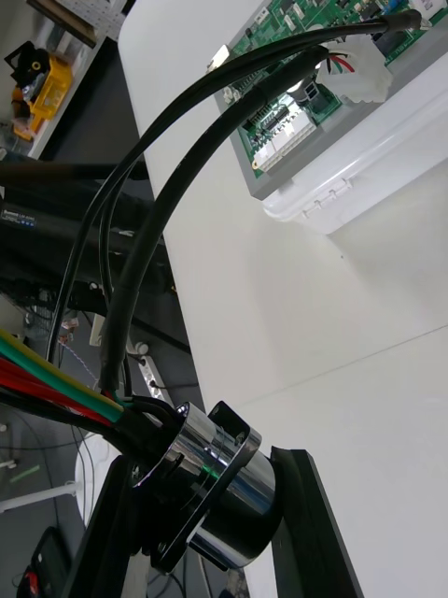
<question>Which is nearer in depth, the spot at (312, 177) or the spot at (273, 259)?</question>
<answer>spot at (312, 177)</answer>
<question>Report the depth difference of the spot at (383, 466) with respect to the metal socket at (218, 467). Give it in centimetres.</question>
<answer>26.1</answer>
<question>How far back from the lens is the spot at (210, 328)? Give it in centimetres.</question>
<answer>52.4</answer>
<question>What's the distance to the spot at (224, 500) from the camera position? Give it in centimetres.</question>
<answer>8.1</answer>
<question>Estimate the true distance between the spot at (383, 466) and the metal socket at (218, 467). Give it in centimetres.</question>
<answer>32.6</answer>
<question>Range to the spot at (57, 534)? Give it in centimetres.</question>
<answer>302.4</answer>
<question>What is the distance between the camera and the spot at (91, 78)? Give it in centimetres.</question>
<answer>266.9</answer>
